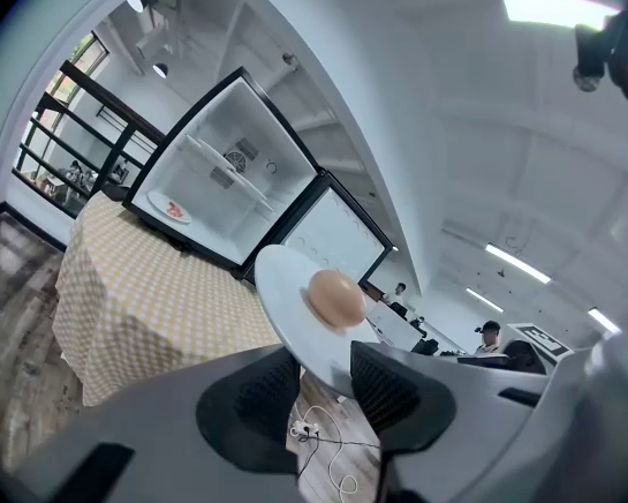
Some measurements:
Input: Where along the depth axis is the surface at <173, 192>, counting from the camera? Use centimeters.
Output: I'd say 50.8cm.
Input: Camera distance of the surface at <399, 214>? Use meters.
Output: I'd estimate 2.352m.
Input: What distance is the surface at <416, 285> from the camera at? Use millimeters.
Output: Approximately 4312mm.
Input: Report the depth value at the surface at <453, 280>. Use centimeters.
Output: 449.1cm from the camera.
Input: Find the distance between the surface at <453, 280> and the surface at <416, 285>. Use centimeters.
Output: It's about 153.2cm.
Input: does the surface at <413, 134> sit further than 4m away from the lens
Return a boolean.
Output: false
